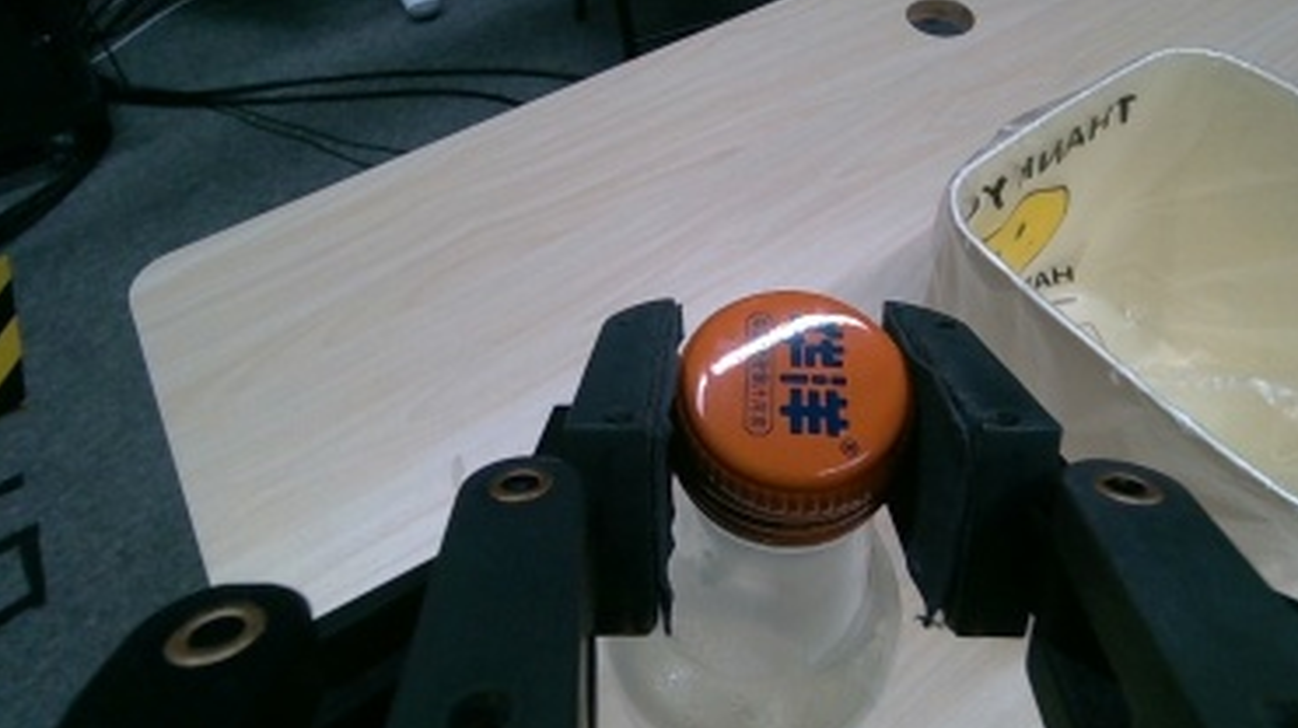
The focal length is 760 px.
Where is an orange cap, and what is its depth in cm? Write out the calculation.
Pixel: (792, 407)
Endpoints: (794, 292), (794, 540)
Size in the image = 540 - 292 = 248 px
Physical size ≈ 3.1 cm
Depth = focal length * physical size / size in the image = 760 * 3.1 / 248 = 9.5 cm
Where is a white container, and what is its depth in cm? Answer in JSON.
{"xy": [1198, 253], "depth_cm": 34.8}
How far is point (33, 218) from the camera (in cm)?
132.7
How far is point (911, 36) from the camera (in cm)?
54.5
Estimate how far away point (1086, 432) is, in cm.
23.3
